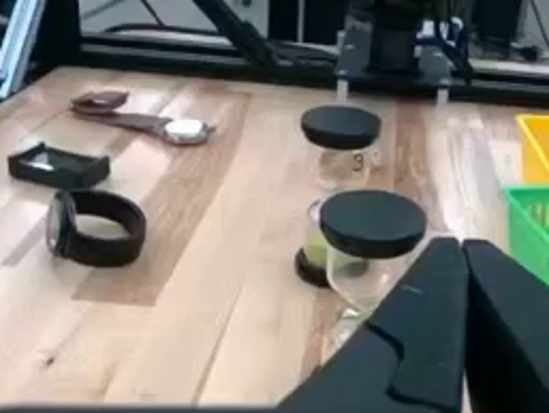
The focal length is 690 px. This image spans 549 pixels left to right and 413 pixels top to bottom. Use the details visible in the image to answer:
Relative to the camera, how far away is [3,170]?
1.820ft

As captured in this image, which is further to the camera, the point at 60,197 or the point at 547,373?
the point at 60,197

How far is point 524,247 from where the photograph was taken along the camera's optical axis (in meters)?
0.396

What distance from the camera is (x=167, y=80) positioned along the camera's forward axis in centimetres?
75.3

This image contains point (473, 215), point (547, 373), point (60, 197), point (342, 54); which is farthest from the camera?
point (342, 54)

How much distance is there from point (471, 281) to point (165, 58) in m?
0.720

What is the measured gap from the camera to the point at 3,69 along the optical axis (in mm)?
697

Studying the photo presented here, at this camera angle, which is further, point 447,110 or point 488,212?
point 447,110

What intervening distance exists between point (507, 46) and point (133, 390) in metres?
3.804

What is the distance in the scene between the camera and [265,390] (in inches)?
13.68

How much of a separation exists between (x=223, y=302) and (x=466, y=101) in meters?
0.428

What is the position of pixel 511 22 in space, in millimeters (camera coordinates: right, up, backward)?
(1341, 1042, -3736)

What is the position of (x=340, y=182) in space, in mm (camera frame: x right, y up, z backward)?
(50, 18, -513)

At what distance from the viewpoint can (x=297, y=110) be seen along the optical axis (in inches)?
27.09

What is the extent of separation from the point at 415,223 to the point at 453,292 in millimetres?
210

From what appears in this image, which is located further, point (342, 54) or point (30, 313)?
point (342, 54)

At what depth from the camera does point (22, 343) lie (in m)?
0.381

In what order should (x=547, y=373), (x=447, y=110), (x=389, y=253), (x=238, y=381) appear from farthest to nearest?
(x=447, y=110), (x=238, y=381), (x=389, y=253), (x=547, y=373)

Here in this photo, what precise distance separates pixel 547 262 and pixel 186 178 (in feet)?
0.931

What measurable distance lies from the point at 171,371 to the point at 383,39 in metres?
0.473

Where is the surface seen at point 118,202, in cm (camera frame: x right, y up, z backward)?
(-9.8, 0.4, -47.6)

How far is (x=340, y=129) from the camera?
382 mm

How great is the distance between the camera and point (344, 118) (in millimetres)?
394
